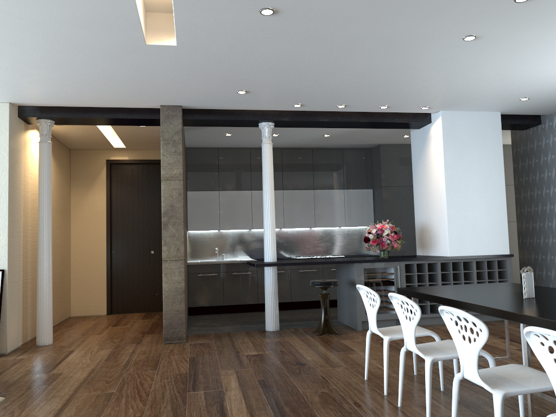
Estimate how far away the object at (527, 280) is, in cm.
364.8
